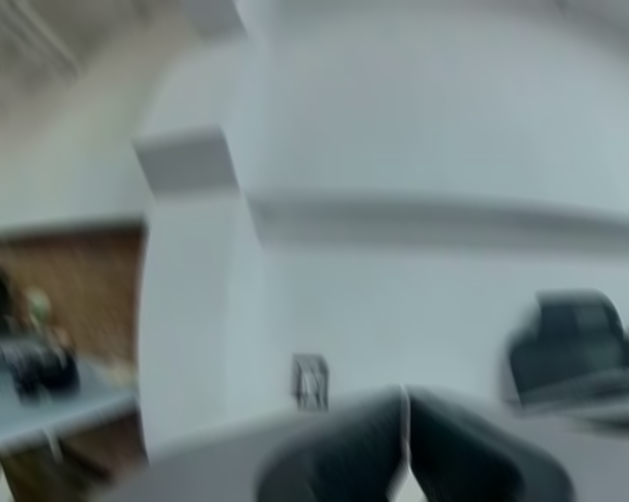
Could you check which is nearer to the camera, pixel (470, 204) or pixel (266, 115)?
Pixel (470, 204)
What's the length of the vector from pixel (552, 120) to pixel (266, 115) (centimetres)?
119.3cm
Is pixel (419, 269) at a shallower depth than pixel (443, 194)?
No
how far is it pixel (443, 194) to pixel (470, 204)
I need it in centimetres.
12.3cm
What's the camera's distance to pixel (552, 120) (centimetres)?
72.3cm
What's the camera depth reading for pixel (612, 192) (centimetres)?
59.0cm
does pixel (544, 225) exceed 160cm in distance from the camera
No
